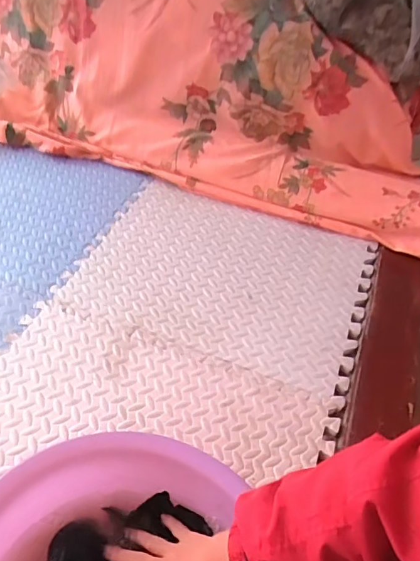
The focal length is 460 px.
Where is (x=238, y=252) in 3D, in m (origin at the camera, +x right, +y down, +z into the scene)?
(0.059, -0.054, 1.040)

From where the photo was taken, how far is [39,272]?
3.009ft

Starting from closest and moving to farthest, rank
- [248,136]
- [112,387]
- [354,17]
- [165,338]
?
[112,387] → [165,338] → [354,17] → [248,136]

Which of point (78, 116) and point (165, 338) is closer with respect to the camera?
point (165, 338)

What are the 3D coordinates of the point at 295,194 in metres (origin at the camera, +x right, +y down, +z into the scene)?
(0.190, -0.190, 1.132)

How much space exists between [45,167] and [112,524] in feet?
3.075

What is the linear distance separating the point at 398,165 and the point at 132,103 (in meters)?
0.658

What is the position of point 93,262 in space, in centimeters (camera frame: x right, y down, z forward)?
(-24.8, -3.4, 97.1)

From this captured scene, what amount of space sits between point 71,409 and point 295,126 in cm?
82.6

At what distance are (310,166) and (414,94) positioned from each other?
0.848 feet

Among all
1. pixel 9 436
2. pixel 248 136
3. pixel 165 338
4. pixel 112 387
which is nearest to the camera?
pixel 9 436

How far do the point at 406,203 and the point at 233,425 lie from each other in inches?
25.97

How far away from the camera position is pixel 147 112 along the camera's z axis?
3.973 ft

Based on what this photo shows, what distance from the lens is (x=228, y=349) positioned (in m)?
0.832

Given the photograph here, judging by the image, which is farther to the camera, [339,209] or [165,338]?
[339,209]

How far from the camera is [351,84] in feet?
3.589

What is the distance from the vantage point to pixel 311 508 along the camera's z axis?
0.379 meters

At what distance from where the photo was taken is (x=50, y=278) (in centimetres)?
91.2

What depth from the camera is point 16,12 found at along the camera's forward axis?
128.3cm

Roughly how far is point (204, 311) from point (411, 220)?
514 millimetres

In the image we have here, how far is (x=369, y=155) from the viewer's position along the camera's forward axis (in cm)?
116.4

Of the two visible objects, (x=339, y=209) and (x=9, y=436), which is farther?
(x=339, y=209)

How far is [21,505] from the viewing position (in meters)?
0.511
